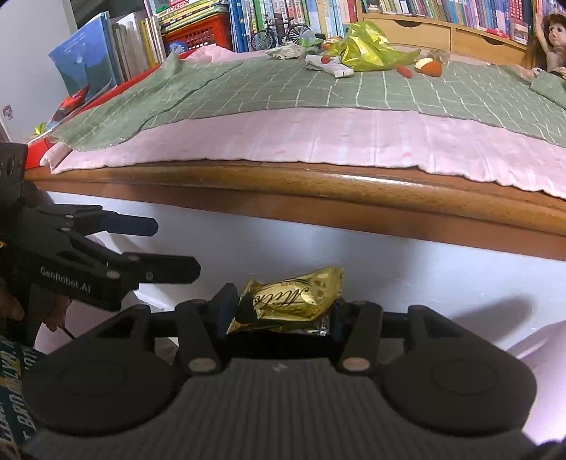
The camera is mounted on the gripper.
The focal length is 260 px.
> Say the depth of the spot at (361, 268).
27.1 centimetres.
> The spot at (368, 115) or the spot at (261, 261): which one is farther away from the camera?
The spot at (261, 261).
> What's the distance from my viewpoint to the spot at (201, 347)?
6.3 centimetres.
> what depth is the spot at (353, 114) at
21.0 centimetres.
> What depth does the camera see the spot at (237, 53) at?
63.2 centimetres.
